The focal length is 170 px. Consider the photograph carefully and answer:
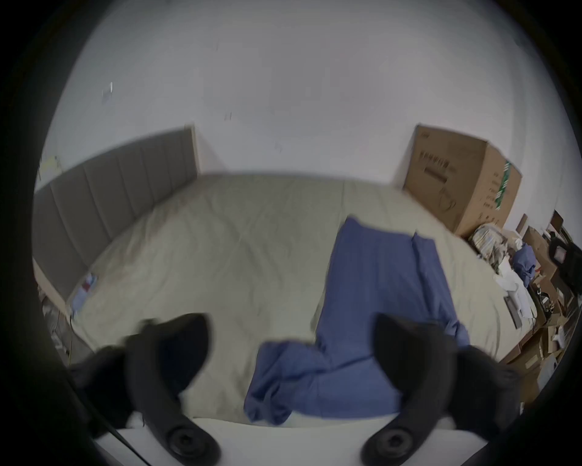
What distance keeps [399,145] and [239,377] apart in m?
1.362

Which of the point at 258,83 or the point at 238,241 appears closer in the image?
the point at 238,241

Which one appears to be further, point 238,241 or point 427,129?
point 427,129

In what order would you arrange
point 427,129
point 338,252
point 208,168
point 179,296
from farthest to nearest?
point 208,168 > point 427,129 > point 338,252 > point 179,296

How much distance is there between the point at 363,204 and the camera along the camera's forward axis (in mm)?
745

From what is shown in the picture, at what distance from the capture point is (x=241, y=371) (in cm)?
21.3

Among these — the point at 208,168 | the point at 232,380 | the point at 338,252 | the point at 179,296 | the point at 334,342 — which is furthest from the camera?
the point at 208,168

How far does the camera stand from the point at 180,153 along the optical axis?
832 millimetres

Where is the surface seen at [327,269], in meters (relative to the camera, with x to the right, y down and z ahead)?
(0.089, 0.090, 0.412)

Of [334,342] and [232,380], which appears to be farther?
[334,342]

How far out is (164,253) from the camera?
41.5 centimetres

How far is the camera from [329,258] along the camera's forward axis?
1.457ft

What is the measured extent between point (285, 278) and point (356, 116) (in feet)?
3.400

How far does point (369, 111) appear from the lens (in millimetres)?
825

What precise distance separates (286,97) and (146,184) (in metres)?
0.905

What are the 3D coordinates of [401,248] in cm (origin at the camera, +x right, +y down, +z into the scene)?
(35.7, 4.9, 48.5)

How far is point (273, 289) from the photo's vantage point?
35.7 centimetres

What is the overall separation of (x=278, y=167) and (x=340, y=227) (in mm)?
715

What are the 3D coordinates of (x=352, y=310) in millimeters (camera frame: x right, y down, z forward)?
(125, 158, 316)

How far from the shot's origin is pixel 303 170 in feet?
3.595

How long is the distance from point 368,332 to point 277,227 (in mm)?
394

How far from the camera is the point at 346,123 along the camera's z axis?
0.893 meters

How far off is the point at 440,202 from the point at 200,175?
150.8 cm
